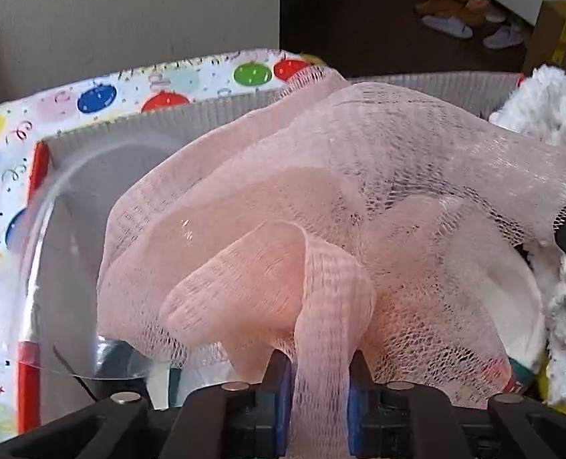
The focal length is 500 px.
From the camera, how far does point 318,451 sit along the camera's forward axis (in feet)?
0.410

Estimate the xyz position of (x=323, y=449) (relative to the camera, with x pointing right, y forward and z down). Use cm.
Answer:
(1.0, 12.5, 5.9)

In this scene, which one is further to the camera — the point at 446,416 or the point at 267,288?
the point at 267,288

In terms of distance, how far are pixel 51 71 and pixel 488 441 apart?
1.229 m

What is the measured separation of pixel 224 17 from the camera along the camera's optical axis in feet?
3.855

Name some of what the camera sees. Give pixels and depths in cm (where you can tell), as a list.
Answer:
- grey corrugated bin [119, 126]: 23.7 cm
- pink mesh bath pouf [321, 213]

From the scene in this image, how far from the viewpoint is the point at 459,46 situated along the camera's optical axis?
1.954 metres

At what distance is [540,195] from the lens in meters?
0.146

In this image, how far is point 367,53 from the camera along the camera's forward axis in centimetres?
187.9

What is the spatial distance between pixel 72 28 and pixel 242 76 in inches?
31.50

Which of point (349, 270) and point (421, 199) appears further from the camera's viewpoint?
point (421, 199)

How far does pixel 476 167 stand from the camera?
0.492ft

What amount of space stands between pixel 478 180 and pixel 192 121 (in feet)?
0.493

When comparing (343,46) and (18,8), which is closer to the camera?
(18,8)

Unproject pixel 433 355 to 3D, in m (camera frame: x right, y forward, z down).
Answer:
(0.044, 0.140, 0.037)

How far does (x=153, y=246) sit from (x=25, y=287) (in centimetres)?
6.3

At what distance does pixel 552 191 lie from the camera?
0.144 metres

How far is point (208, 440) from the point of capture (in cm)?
7.8
